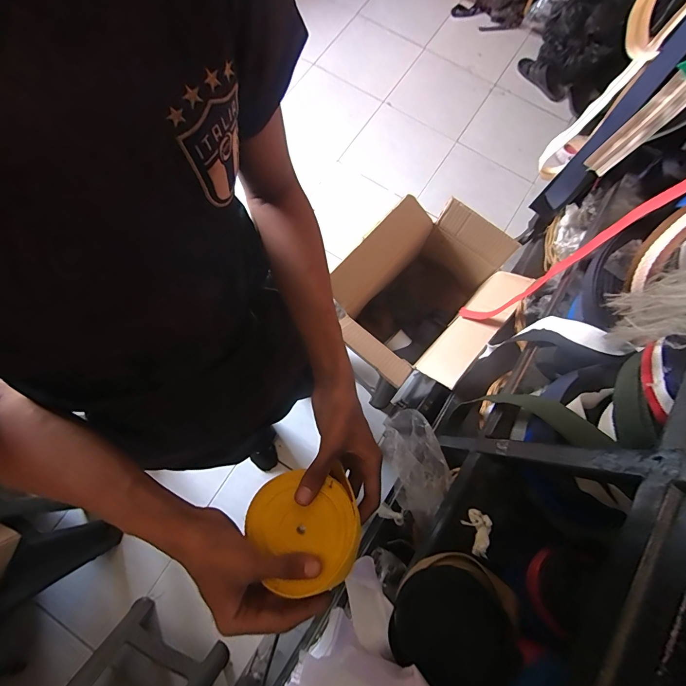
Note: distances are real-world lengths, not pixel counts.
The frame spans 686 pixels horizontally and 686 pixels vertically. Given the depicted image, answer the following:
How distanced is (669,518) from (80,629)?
63.64 inches

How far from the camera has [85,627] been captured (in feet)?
3.75

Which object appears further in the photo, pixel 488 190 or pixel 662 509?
pixel 488 190

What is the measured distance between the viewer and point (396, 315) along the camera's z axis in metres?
0.88

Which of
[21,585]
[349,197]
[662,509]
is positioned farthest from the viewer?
[349,197]

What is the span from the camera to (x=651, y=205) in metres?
0.36

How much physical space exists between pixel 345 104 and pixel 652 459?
1931 mm

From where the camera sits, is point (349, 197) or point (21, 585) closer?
point (21, 585)

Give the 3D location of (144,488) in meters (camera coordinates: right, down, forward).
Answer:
(-0.181, 0.133, 0.325)

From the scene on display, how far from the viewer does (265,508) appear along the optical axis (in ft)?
1.06

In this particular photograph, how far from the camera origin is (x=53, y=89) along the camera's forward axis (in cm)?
15.0

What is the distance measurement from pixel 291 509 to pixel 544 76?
214.1cm

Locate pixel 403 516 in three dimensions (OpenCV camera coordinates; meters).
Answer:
(0.103, 0.297, 0.608)

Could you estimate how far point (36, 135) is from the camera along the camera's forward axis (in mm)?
152

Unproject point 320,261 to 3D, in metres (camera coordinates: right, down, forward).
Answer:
(-0.025, -0.090, 0.393)

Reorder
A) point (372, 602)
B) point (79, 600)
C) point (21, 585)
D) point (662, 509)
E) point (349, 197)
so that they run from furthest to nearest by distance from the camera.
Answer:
1. point (349, 197)
2. point (79, 600)
3. point (21, 585)
4. point (372, 602)
5. point (662, 509)

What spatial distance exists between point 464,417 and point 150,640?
3.730ft

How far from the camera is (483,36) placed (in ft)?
5.72

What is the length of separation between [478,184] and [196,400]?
1658 millimetres

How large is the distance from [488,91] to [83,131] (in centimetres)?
201.6

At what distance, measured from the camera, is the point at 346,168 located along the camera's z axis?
1.58m

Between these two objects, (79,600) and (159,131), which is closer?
(159,131)

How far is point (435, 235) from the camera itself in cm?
83.0
